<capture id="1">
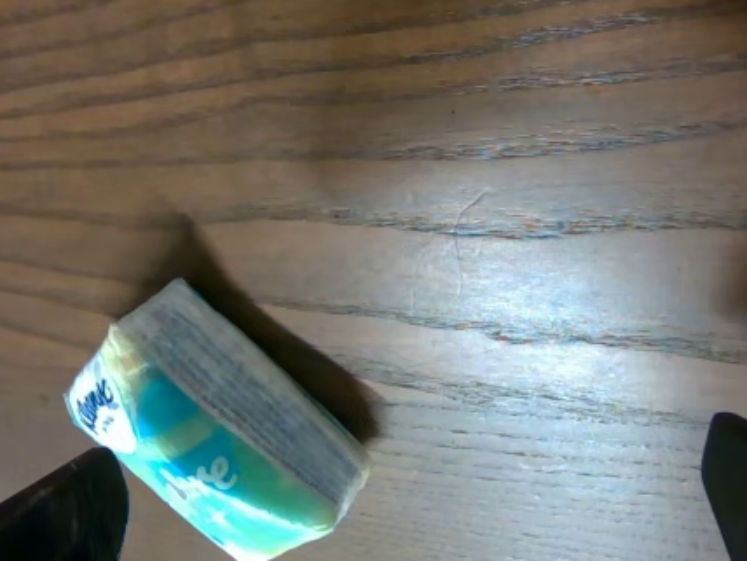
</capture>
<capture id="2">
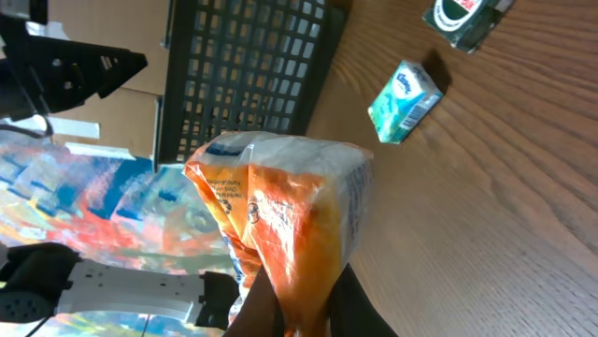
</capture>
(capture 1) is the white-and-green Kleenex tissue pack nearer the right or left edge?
left
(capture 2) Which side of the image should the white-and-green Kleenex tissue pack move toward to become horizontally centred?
left
